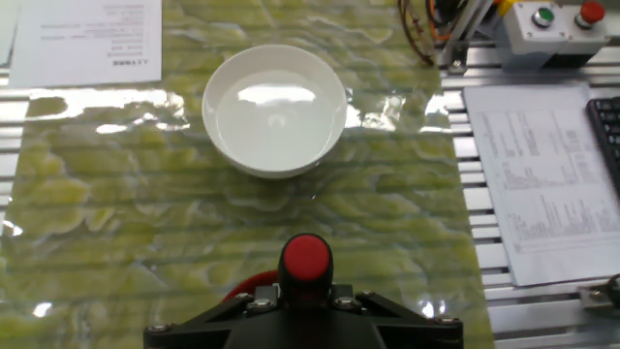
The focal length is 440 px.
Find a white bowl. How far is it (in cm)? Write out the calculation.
Pixel: (274, 100)
Endpoints: (226, 61), (321, 156)
Span in the image = sqrt((321 - 226)^2 + (156 - 61)^2) = 134 px
Physical span: about 17.6 cm
Distance = focal length * physical span / span in the image = 440 * 17.6 / 134 = 57.8 cm
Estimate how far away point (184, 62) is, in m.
0.659
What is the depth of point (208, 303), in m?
0.533
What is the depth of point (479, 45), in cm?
72.1
